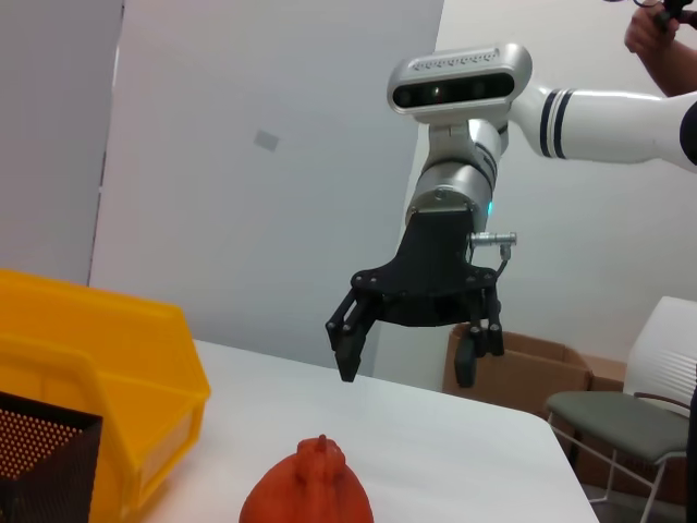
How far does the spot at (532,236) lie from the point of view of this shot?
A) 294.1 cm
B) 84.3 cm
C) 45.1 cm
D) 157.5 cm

A) 294.1 cm

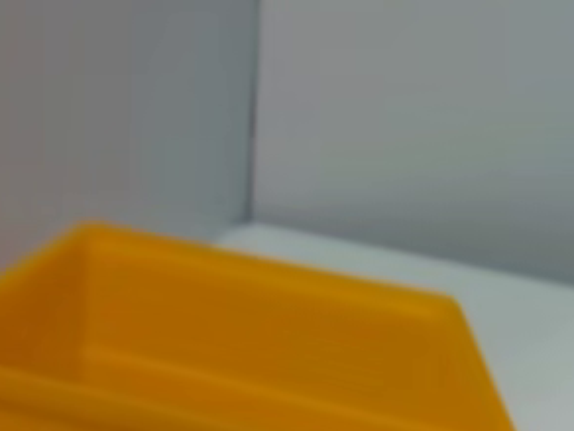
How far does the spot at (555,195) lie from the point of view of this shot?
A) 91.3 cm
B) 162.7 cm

A) 91.3 cm

